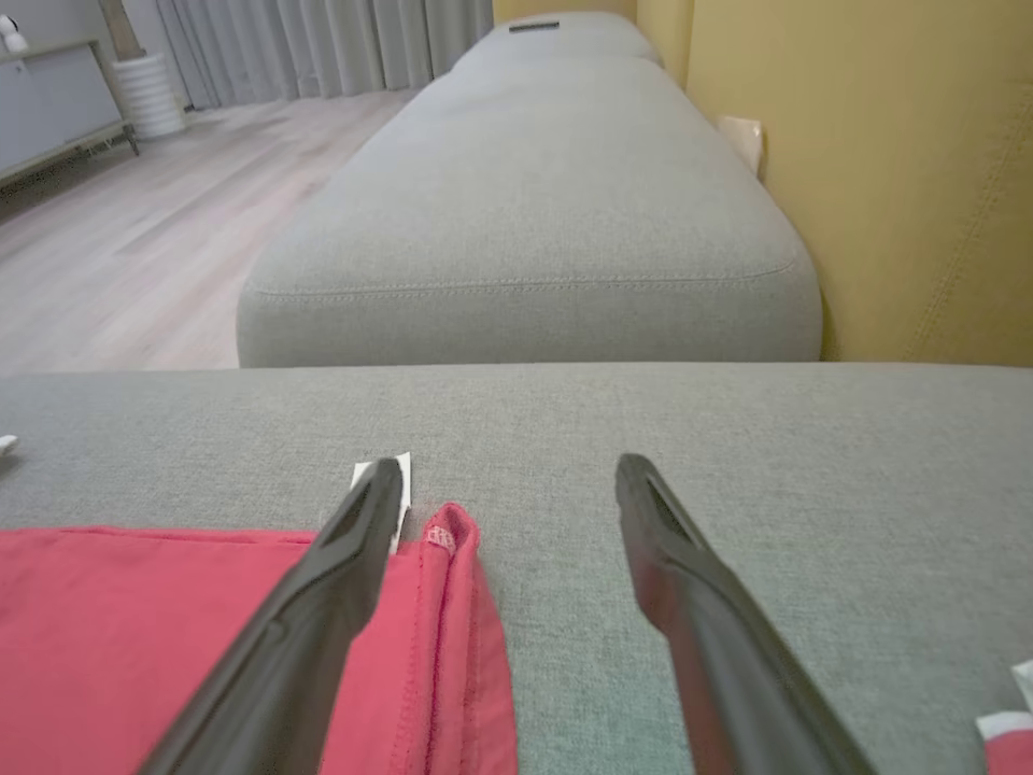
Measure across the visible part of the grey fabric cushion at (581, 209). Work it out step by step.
Real span ≈ 49.5 cm
Edge pixels: (298, 213), (775, 207)
Span in pixels = sqrt((775 - 298)^2 + (213 - 207)^2) = 477 px
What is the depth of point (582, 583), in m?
0.18
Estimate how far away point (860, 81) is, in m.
0.43
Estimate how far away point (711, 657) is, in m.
0.07
